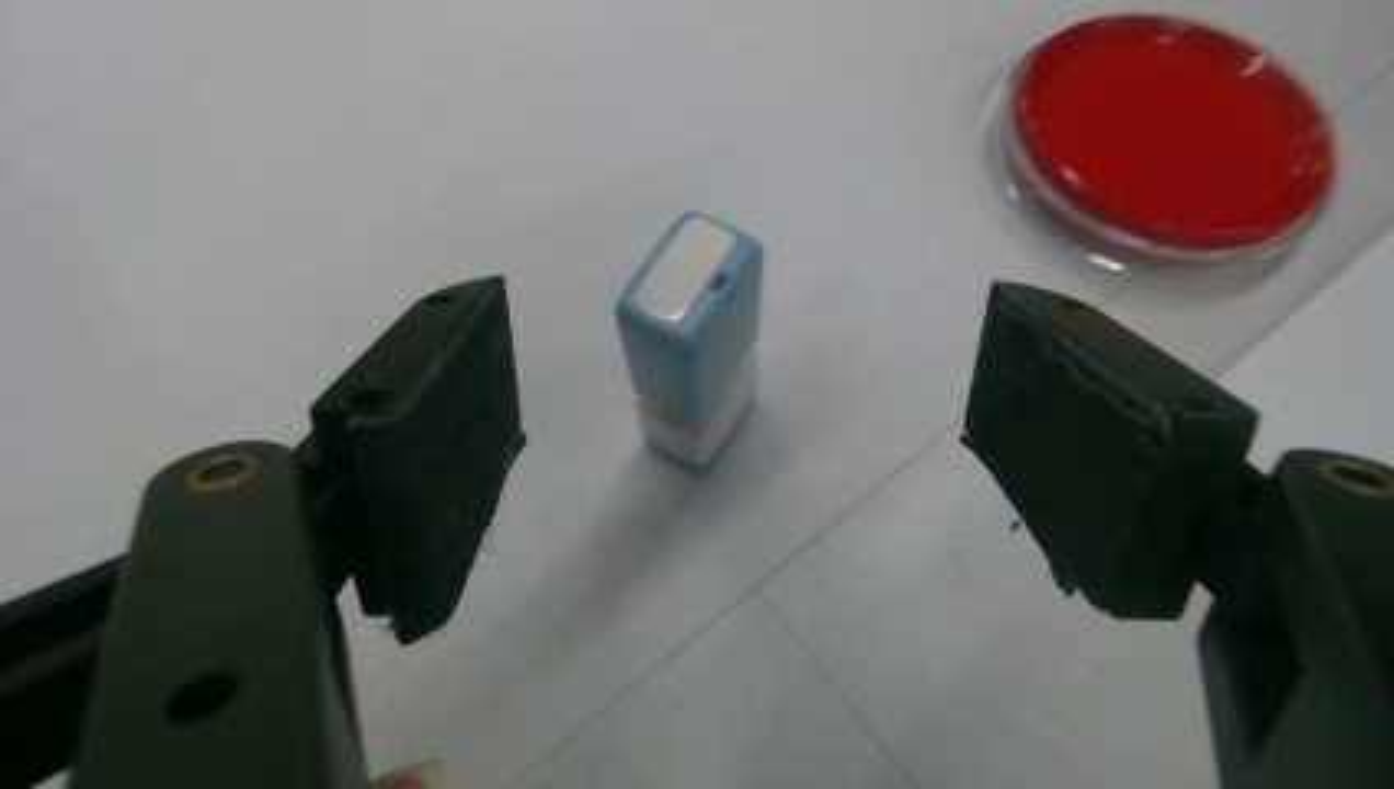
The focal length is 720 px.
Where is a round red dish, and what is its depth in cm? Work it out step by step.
Position in the image: (1175, 136)
Edges: (1016, 80), (1328, 184)
Apparent size = √((1328 − 1016)² + (184 − 80)²) = 329 px
True size ≈ 7.6 cm
Depth = focal length × true size ÷ apparent size = 720 × 7.6 ÷ 329 = 16.6 cm
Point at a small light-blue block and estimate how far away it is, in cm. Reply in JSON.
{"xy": [688, 300], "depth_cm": 10.4}
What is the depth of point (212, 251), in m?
0.176
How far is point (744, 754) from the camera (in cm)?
13.0
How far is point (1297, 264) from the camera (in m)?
0.177
